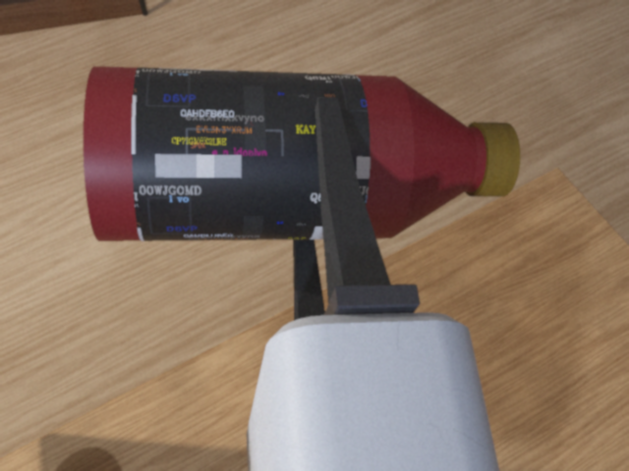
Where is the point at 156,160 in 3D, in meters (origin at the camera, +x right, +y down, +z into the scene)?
(-0.051, -0.024, 0.211)

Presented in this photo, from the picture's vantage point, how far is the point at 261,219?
0.23m

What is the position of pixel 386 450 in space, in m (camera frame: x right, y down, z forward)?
(0.015, 0.046, 0.139)

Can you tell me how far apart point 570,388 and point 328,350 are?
46.8cm

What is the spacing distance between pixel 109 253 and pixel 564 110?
3.920ft

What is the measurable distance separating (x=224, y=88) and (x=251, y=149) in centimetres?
2.4

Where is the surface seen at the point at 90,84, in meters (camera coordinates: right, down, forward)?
(-0.074, -0.050, 0.214)

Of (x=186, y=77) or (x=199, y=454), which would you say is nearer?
(x=186, y=77)

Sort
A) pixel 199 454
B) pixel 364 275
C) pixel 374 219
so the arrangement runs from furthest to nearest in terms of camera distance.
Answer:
pixel 199 454, pixel 374 219, pixel 364 275

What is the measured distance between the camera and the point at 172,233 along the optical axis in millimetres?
229

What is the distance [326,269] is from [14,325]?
54.42 inches

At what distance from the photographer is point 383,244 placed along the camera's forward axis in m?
1.50

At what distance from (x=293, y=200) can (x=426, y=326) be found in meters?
0.08

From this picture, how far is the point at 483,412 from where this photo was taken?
0.15 m

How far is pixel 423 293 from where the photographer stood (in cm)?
59.3

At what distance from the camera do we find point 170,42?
1.80 meters

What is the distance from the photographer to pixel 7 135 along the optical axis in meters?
1.64

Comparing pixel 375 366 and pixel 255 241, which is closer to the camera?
pixel 375 366

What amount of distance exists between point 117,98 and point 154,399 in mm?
386

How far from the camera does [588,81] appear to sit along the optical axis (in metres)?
1.74

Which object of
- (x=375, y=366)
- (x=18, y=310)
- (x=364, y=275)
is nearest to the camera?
(x=375, y=366)

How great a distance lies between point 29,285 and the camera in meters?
1.44

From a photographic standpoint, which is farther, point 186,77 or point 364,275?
point 186,77
